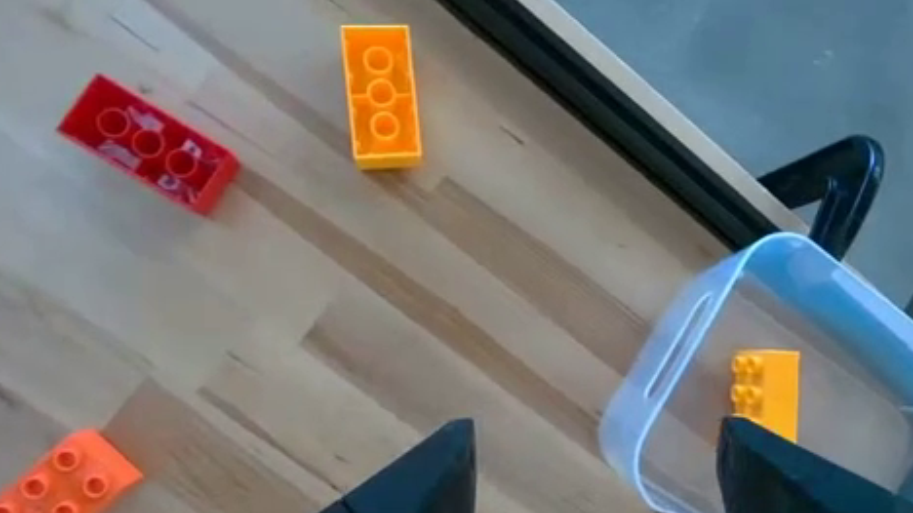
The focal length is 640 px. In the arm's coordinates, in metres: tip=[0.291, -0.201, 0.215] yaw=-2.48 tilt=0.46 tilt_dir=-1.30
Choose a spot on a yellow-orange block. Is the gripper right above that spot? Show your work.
Yellow-orange block: pixel (763, 371)
Where the gripper would land: (484, 402)
Error right in the image ≈ 0.143 m
Error up in the image ≈ 0.017 m
Image right, in the arm's axes = (cos(yaw), sin(yaw)) = (cos(-2.48), sin(-2.48)) = (-0.789, -0.614)
Image up, in the arm's axes = (-sin(yaw), cos(yaw)) = (0.614, -0.789)
Move = error right × image right + error up × image up = 0.143 × (-0.789, -0.614) + 0.017 × (0.614, -0.789) = (-0.102, -0.101) m
Goal = tip + move = (0.291, -0.201) + (-0.102, -0.101) = (0.189, -0.302) m
Distance to move = √((-0.102)² + (-0.101)²) = 0.144 m
Lined up (within 0.02 m)? 0.144 ≥ 0.02, so no
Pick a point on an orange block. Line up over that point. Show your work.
Orange block: pixel (53, 502)
Where the gripper would land: (484, 402)
Error right in the image ≈ -0.185 m
Error up in the image ≈ -0.041 m
Image right, in the arm's axes = (cos(yaw), sin(yaw)) = (cos(-2.48), sin(-2.48)) = (-0.789, -0.614)
Image up, in the arm's axes = (-sin(yaw), cos(yaw)) = (0.614, -0.789)
Move = error right × image right + error up × image up = -0.185 × (-0.789, -0.614) + (-0.041) × (0.614, -0.789) = (0.121, 0.146) m
Goal = tip + move = (0.291, -0.201) + (0.121, 0.146) = (0.412, -0.055) m
Distance to move = √(0.121² + 0.146²) = 0.190 m
Already lined up (within 0.02 m)? 0.190 ≥ 0.02, so no
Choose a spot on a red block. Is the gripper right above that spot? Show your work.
Red block: pixel (114, 123)
Where the gripper would land: (484, 402)
Error right in the image ≈ -0.167 m
Error up in the image ≈ 0.124 m
Image right, in the arm's axes = (cos(yaw), sin(yaw)) = (cos(-2.48), sin(-2.48)) = (-0.789, -0.614)
Image up, in the arm's axes = (-sin(yaw), cos(yaw)) = (0.614, -0.789)
Move = error right × image right + error up × image up = -0.167 × (-0.789, -0.614) + 0.124 × (0.614, -0.789) = (0.208, 0.005) m
Goal = tip + move = (0.291, -0.201) + (0.208, 0.005) = (0.499, -0.196) m
Distance to move = √(0.208² + 0.005²) = 0.208 m
Lined up (within 0.02 m)? 0.208 ≥ 0.02, so no
